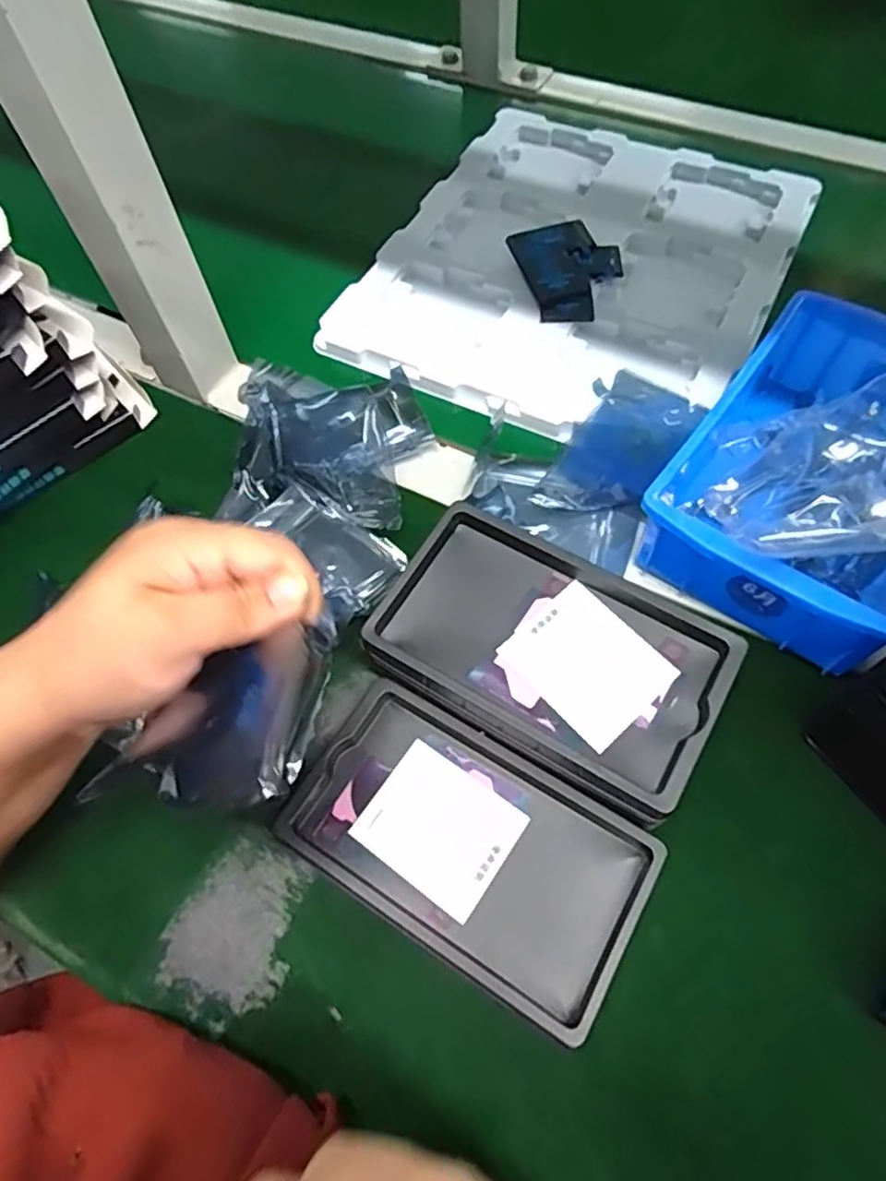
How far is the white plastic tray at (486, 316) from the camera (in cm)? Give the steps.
Opposite edges: (394, 232), (748, 357)
Real size ~ 28.3 cm
Size in the image = sqrt((748 - 394)**2 + (357 - 232)**2) = 375 px
Focal length ~ 660 px
Depth = focal length * real size / size in the image = 660 * 28.3 / 375 = 49.8 cm
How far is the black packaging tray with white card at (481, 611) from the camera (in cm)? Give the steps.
Opposite edges: (389, 591), (706, 742)
Real size ~ 16.8 cm
Size in the image = sqrt((706 - 389)**2 + (742 - 591)**2) = 351 px
Depth = focal length * real size / size in the image = 660 * 16.8 / 351 = 31.6 cm
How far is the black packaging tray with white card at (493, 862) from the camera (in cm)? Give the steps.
Opposite edges: (323, 751), (621, 959)
Real size ~ 16.8 cm
Size in the image = sqrt((621 - 323)**2 + (959 - 751)**2) = 363 px
Depth = focal length * real size / size in the image = 660 * 16.8 / 363 = 30.5 cm
